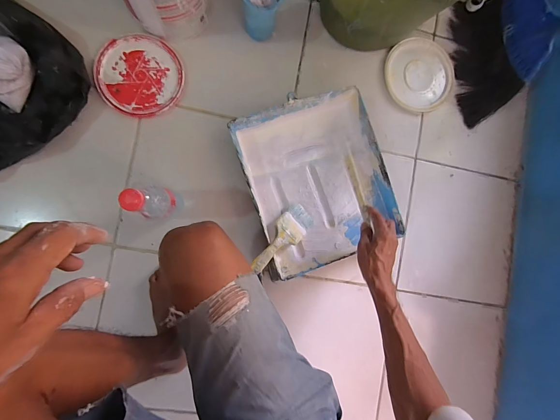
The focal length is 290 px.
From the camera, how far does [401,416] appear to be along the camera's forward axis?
385 mm

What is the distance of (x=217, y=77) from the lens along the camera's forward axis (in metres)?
0.688

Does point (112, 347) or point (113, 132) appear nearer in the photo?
point (112, 347)

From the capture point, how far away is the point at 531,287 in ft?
2.235

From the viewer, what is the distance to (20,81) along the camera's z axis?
558mm

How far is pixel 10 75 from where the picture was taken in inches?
21.35

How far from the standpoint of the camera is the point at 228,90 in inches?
27.28

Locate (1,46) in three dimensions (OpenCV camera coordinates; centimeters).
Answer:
(-52.8, -30.9, 54.4)

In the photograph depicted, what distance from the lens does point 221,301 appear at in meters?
0.371

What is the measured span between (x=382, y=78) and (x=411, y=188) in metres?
0.276

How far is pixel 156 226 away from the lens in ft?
1.977

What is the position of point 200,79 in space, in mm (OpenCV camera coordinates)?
(-187, -306, 675)

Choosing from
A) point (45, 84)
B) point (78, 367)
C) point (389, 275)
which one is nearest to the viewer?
point (78, 367)

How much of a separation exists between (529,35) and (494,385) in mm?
806

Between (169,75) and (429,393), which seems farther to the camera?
(169,75)

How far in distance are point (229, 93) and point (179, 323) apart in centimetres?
52.8

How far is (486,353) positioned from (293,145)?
0.685 m

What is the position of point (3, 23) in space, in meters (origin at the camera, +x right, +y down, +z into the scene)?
(-0.501, -0.338, 0.521)

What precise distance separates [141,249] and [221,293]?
31.6 centimetres

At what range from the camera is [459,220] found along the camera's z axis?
0.707m

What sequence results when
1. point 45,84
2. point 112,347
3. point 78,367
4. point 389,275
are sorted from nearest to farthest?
point 78,367, point 112,347, point 389,275, point 45,84

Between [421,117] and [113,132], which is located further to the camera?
[421,117]

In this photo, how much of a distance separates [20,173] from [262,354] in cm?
60.0
